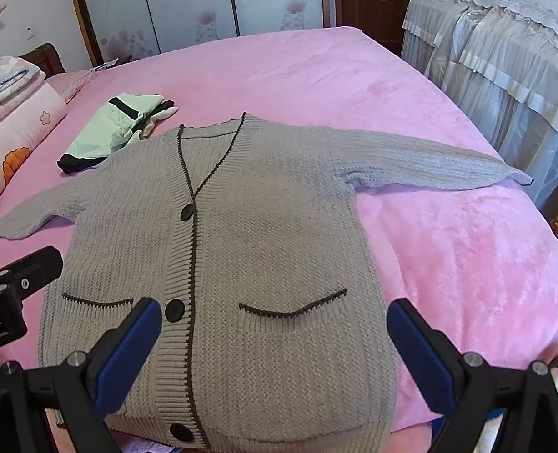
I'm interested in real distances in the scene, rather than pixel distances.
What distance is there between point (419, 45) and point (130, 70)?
180.7 centimetres

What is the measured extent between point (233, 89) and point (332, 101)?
311mm

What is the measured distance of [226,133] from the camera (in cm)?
57.1

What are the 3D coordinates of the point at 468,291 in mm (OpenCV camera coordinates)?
(244, 86, 291)

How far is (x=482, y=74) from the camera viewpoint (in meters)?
0.825

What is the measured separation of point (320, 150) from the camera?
476 mm

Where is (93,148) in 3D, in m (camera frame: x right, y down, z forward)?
(-0.474, -0.197, 0.578)

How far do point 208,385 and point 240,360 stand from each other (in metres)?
0.047

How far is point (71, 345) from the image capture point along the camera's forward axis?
0.941 feet

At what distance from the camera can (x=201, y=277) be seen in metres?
0.344

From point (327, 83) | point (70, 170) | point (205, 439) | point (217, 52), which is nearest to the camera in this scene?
point (205, 439)

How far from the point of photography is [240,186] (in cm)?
44.8

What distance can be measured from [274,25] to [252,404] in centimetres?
235.9

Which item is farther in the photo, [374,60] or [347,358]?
[374,60]

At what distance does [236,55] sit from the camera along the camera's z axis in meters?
1.056

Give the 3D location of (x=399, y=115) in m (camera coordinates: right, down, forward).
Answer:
(0.282, -0.256, 0.567)

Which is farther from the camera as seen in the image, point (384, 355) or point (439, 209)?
point (439, 209)

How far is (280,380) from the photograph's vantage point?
261 millimetres

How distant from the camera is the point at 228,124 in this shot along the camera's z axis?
23.39 inches

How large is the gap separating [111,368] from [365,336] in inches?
10.54

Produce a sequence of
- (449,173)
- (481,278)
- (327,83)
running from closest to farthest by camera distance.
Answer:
1. (481,278)
2. (449,173)
3. (327,83)

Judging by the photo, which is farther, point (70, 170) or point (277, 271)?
point (70, 170)

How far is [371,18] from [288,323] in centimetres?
305.7
